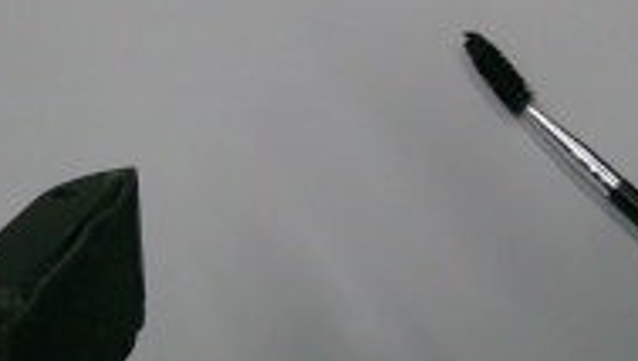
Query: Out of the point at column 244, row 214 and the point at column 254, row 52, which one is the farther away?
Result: the point at column 254, row 52
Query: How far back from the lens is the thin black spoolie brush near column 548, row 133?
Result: 17.5 centimeters
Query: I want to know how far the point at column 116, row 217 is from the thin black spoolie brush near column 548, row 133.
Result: 11.9 centimeters
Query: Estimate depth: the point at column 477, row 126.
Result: 17.8 centimeters
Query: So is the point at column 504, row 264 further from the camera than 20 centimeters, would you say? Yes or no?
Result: no
